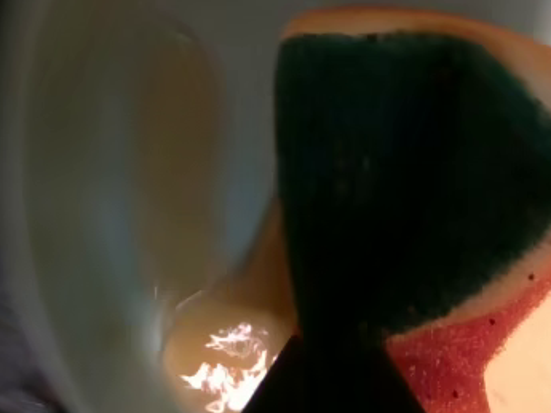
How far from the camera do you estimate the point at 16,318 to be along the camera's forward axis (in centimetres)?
11.0

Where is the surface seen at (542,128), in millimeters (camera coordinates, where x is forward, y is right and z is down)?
(93, 51, -15)

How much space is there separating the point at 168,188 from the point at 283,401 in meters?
0.046

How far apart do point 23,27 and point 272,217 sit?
2.11 inches

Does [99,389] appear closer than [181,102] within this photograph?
No

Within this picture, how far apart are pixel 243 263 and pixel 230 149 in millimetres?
23

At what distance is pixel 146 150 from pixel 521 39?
71 millimetres

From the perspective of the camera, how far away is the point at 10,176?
0.326 feet

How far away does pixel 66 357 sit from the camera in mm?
112

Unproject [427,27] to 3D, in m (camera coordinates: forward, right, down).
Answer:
(0.087, 0.026, -0.031)

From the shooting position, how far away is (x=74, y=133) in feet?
0.316

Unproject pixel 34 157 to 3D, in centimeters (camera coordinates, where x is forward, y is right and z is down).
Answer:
(9.8, -4.3, -0.9)

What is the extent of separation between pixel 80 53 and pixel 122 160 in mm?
20

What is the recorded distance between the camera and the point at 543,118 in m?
0.092

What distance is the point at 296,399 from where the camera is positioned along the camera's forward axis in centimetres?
7.0

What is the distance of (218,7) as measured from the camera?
3.48 inches

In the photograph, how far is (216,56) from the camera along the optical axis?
91 millimetres

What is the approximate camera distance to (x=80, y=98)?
9.4 centimetres
